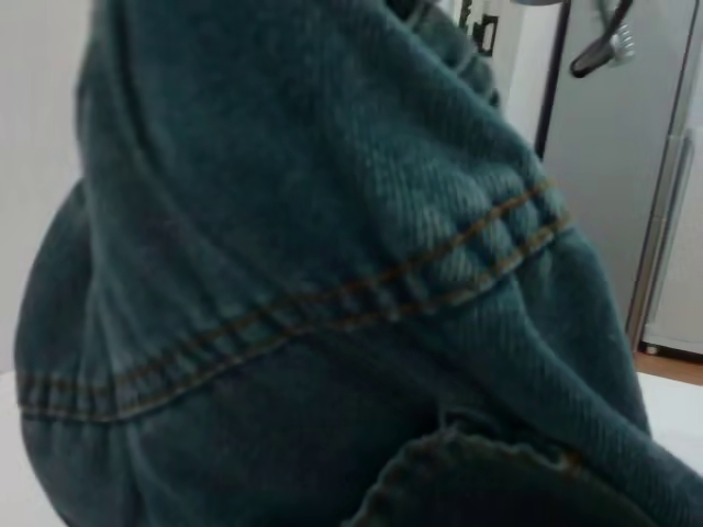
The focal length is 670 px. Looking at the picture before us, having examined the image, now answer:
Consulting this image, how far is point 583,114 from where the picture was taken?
1669mm

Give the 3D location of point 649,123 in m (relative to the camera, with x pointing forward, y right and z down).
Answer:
(1.609, 0.726, -0.340)

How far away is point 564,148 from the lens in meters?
1.705

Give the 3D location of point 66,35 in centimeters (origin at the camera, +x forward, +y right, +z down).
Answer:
(42.7, -17.5, -14.6)

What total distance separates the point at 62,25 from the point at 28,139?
0.075 m

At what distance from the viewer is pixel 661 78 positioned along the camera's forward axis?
1.581 meters

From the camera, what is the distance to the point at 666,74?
1575mm

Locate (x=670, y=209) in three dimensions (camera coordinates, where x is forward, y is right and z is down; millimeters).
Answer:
(1634, 787, -138)

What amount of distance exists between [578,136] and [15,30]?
151.5cm

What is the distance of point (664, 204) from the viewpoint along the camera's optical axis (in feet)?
5.346

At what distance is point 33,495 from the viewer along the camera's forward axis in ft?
1.006

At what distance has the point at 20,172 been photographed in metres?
0.419

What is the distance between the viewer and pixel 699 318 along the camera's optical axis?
1.658 meters

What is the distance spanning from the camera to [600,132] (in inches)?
65.35
